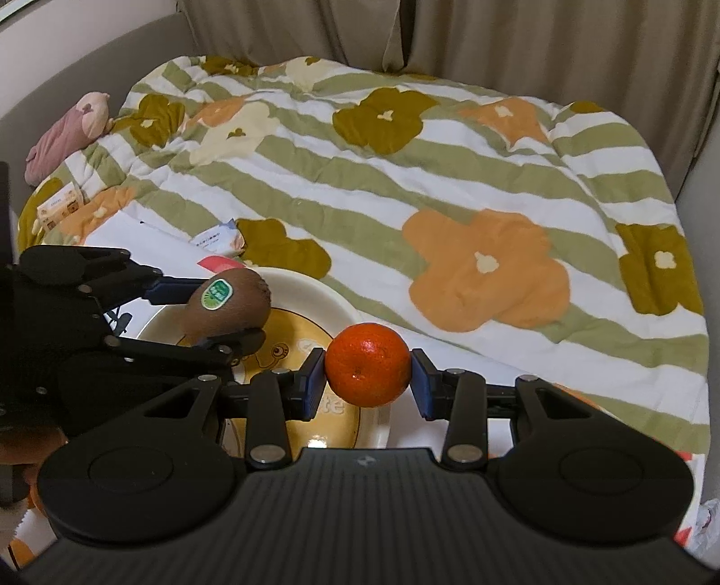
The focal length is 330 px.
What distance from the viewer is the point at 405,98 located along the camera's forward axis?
28.75 inches

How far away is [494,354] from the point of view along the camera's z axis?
40.9 centimetres

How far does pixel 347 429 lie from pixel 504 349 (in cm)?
29.3

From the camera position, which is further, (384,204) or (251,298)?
(384,204)

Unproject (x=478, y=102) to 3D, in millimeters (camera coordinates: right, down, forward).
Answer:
(322, -489, 816)

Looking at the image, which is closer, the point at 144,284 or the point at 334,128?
the point at 144,284

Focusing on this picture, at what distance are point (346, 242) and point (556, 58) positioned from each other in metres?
0.880

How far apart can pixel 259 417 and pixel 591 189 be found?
767mm

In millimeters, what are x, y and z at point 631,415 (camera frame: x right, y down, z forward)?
(330, 171, 288)

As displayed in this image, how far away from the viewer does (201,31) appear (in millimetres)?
1125

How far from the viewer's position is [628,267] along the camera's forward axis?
1.463 feet

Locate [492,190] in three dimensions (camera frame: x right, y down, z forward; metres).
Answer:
(0.227, -0.153, 0.550)

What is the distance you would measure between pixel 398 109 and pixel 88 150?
950mm

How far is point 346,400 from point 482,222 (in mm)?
472

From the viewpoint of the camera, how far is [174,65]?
3.112 feet

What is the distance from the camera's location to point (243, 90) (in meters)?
1.013

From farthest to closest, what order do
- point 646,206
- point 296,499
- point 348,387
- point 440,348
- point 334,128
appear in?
point 334,128 → point 646,206 → point 440,348 → point 348,387 → point 296,499

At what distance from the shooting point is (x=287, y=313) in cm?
24.2

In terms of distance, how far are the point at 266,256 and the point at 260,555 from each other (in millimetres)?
536

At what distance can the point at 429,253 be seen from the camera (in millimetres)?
497

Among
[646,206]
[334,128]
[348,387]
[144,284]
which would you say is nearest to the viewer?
[348,387]

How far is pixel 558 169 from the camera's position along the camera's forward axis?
1.761 ft

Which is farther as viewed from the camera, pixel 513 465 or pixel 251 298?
pixel 251 298
